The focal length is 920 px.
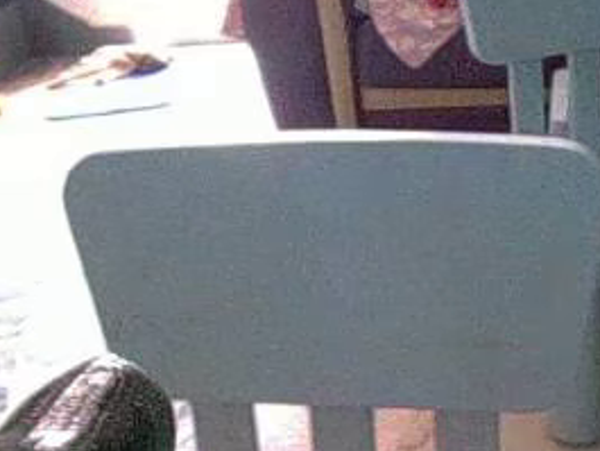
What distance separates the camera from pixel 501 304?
0.588m

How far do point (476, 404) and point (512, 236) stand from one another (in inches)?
4.82

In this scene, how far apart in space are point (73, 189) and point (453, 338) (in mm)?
277

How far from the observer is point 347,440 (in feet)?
2.150

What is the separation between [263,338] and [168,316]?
7.0 cm

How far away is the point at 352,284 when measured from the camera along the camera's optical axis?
61.3 centimetres

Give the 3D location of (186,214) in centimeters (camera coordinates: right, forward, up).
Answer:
(-7.5, 63.1, 0.6)

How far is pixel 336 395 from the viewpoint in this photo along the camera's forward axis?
64.0 centimetres

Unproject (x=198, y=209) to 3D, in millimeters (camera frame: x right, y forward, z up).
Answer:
(-67, 628, 9)

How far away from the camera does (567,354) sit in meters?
0.586

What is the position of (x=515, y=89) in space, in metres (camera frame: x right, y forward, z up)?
(0.301, 1.288, 0.189)

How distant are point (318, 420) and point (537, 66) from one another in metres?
0.788

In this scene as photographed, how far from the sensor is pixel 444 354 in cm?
61.0

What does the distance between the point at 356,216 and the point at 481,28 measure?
0.718m

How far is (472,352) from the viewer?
604 millimetres

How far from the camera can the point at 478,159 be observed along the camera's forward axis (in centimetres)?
57.1

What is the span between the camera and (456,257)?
0.589 metres
